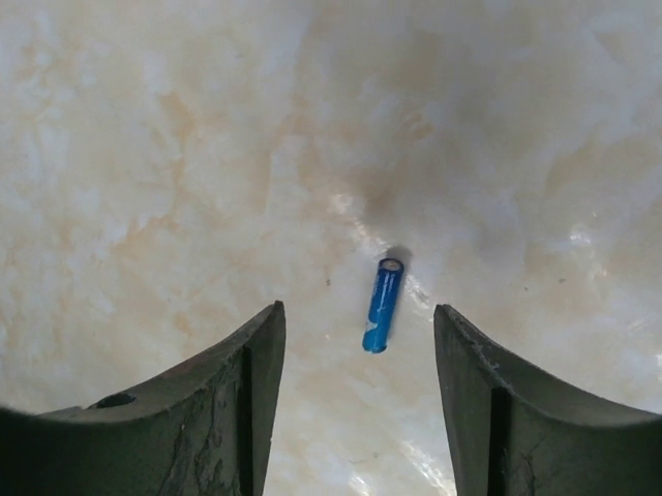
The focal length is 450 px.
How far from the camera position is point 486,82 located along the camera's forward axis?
0.436 feet

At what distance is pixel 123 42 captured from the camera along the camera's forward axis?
181 millimetres

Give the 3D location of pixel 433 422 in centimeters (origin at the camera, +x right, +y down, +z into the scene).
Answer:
(4.8, 8.2, 20.5)

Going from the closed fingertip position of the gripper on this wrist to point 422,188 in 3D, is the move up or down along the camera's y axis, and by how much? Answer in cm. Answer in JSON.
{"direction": "up", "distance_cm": 4.3}

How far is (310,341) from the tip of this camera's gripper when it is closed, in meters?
0.071

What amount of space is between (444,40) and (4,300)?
31.6 centimetres

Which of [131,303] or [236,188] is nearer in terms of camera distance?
[236,188]

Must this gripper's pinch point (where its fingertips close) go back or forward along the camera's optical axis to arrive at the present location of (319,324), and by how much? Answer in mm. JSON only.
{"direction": "forward", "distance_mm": 57}

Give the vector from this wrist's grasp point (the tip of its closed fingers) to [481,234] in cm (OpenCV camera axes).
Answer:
(4.4, -2.6, 0.6)

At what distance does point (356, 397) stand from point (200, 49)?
16.5 centimetres

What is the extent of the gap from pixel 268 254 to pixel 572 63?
136mm

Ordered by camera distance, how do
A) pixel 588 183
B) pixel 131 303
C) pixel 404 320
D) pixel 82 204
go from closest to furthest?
pixel 588 183 → pixel 404 320 → pixel 82 204 → pixel 131 303

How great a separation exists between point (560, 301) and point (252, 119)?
13.2cm

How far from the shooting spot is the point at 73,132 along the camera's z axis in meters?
0.213

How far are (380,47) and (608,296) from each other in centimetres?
11.4

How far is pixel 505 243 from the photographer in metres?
0.153

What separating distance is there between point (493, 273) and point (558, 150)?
0.049m

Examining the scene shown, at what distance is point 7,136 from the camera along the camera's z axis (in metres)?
0.233

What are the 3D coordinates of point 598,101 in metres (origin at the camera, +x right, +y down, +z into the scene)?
(0.077, -0.042, 0.122)

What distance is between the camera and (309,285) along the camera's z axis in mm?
197

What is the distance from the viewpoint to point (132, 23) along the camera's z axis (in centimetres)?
17.5

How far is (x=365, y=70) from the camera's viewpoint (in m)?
0.147

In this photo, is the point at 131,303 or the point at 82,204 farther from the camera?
the point at 131,303

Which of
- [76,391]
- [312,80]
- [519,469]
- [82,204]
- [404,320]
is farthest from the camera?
[76,391]

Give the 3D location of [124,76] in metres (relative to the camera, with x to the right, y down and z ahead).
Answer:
(-0.083, -0.069, 0.188)

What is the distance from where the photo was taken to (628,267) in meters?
0.139

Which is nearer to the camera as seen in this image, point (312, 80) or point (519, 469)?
point (519, 469)
